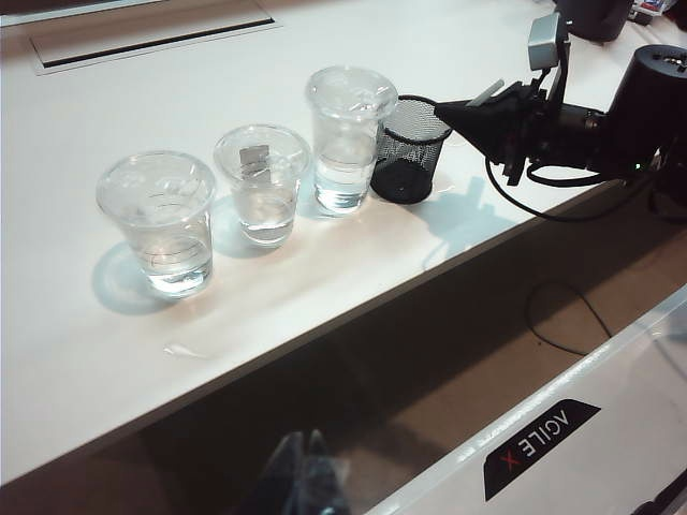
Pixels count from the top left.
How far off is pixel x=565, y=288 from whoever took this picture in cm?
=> Its depth is about 148.6 cm.
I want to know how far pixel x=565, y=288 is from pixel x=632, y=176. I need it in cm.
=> 111.5 cm
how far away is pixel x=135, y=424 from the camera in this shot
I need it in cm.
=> Maybe 42.0 cm.
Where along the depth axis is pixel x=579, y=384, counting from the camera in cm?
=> Maybe 48.8 cm.
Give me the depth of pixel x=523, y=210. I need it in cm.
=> Somewhere near 63.3 cm.
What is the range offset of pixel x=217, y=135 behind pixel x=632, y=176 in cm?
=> My estimate is 20.2 cm.
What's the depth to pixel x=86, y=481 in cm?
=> About 103.8 cm from the camera.
